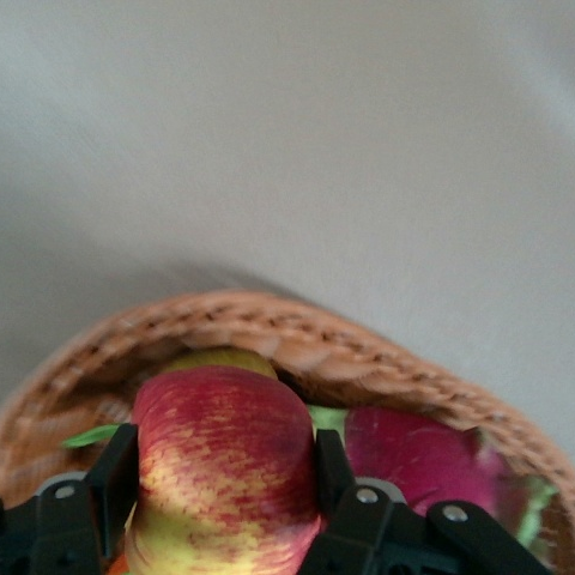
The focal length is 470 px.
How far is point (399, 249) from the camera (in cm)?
28.2
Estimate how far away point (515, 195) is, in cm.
28.6
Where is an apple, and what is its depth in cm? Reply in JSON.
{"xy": [228, 490], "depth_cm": 12.7}
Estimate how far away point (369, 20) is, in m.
0.266
